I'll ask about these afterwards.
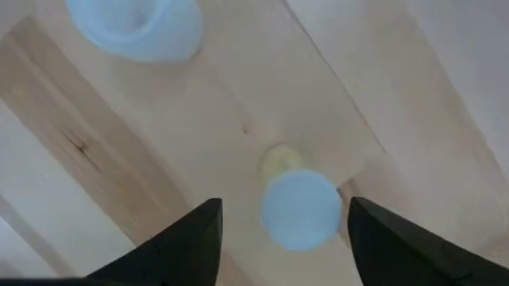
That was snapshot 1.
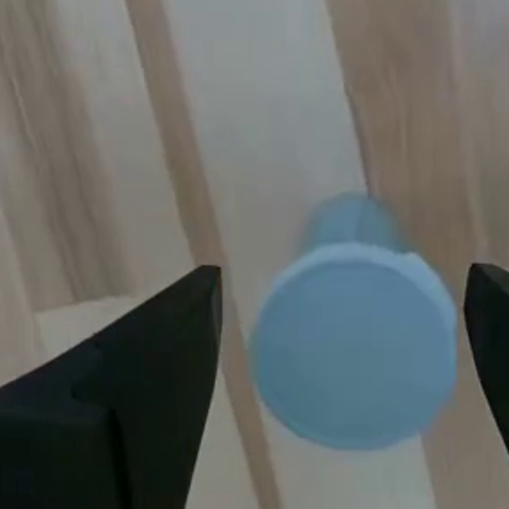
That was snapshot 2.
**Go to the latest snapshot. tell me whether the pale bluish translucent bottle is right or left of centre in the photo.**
right

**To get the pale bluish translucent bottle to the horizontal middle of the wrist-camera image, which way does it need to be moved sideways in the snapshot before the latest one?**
right

